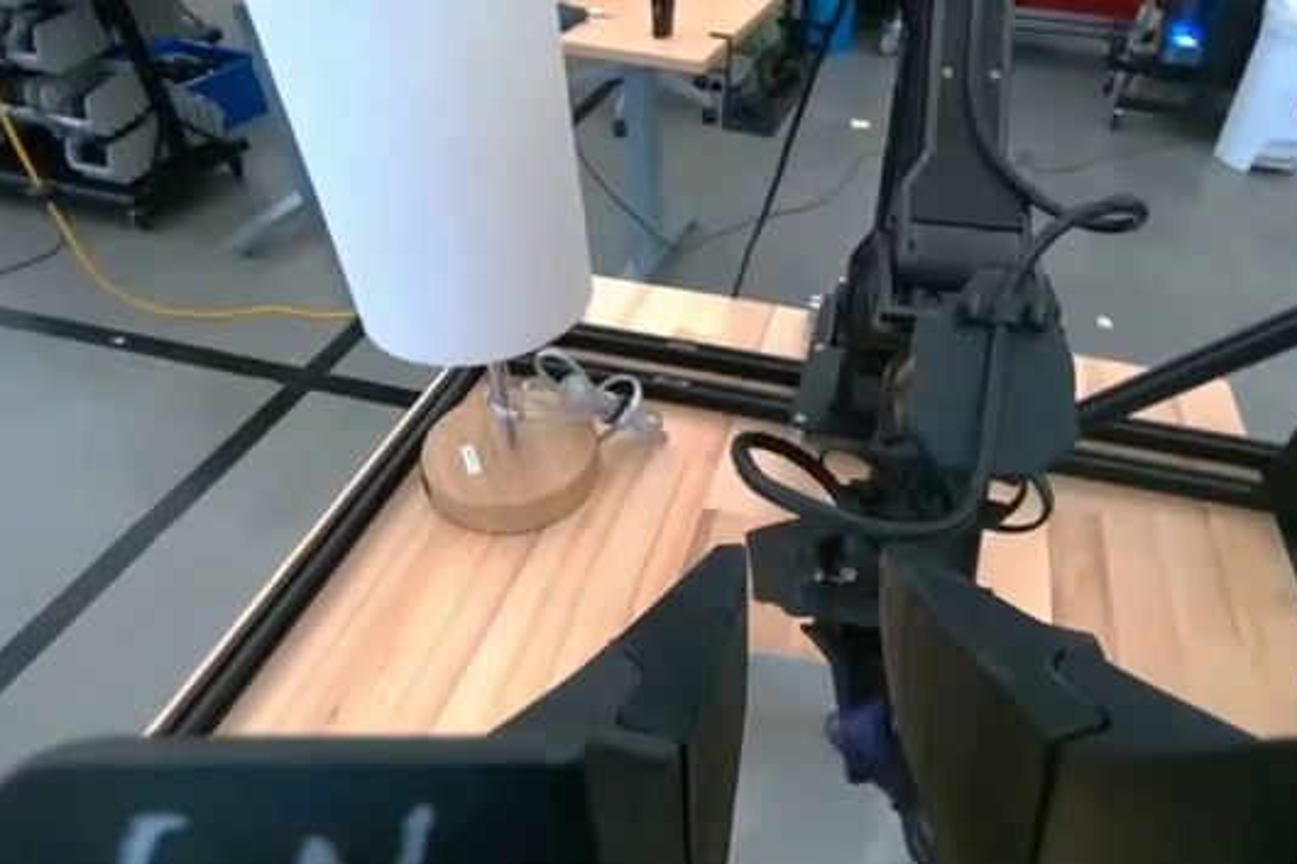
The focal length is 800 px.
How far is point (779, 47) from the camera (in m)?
2.069
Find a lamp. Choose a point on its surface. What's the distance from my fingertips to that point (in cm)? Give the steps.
Where the fingertips would meet: pixel (821, 586), depth ≈ 11.0 cm
Lamp: pixel (424, 84), depth ≈ 39.4 cm
Ahead = object depth − fingertip depth = 39.4 − 11.0 = 28.4 cm
Right of the fingertips ≈ -17.2 cm
Down from the fingertips ≈ -20.1 cm
Total distance = √(ahead² + right² + down²) = √(28.4² + (-17.2)² + (-20.1)²) = 38.8 cm
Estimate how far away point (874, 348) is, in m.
0.656
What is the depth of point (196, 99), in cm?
261.5
